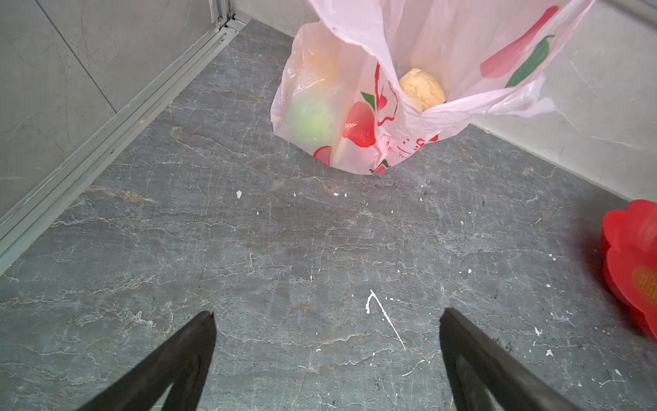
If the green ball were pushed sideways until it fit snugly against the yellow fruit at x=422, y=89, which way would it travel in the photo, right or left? Right.
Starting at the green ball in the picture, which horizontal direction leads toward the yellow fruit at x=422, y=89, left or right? Right.
